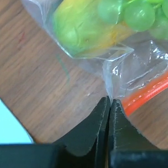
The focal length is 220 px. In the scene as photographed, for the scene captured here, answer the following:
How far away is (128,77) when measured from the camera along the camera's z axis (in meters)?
0.166

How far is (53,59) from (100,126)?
0.144 metres

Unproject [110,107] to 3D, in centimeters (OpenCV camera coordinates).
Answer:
(1.5, 1.4, 12.7)

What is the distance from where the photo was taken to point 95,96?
21.9 centimetres

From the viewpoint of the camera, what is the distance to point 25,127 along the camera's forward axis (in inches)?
9.52

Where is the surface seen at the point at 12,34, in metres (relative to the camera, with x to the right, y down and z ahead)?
(-0.074, -0.052, 0.238)

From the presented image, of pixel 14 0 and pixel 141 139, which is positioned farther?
pixel 14 0

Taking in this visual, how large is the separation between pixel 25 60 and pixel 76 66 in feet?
0.180

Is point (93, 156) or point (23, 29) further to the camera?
point (23, 29)

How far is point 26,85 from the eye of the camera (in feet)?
0.781

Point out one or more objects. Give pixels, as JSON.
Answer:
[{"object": "bag", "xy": [114, 69]}]

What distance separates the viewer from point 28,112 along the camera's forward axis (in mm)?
240

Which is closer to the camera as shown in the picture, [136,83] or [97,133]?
[97,133]

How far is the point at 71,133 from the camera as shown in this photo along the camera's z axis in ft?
0.299

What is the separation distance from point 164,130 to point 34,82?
0.140 metres

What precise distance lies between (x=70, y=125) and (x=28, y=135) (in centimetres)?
4.5

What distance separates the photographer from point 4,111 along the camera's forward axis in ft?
0.805

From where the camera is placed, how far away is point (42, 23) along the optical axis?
221 millimetres
